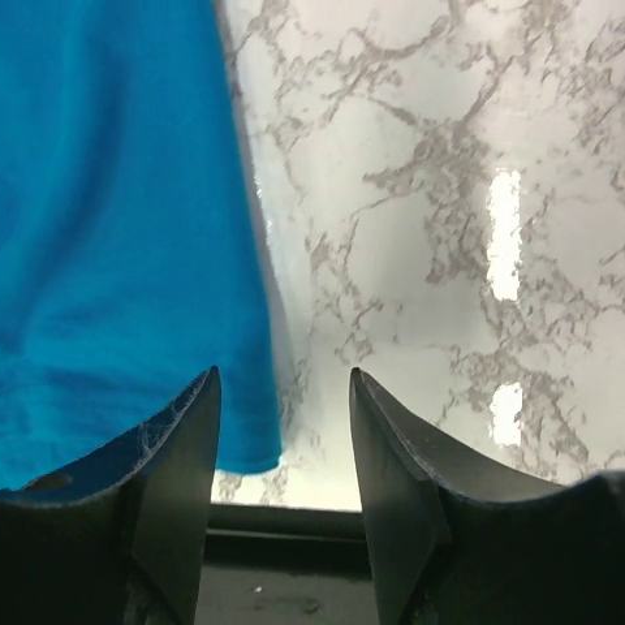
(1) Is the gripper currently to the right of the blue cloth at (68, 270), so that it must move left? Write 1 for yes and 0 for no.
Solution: 1
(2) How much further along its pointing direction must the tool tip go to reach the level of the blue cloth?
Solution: 4.5 cm
